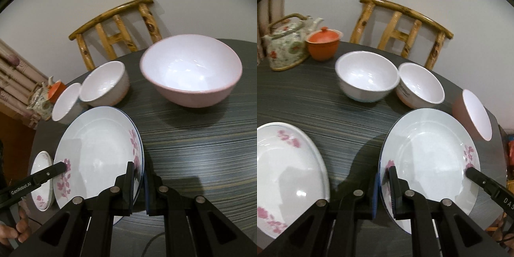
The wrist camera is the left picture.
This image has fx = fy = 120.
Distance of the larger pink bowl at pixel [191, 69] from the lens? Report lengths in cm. It's about 17.6cm away.
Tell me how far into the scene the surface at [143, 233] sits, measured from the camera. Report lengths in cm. Maybe 13.5cm.
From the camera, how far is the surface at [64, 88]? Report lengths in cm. Its depth is about 37.0cm.
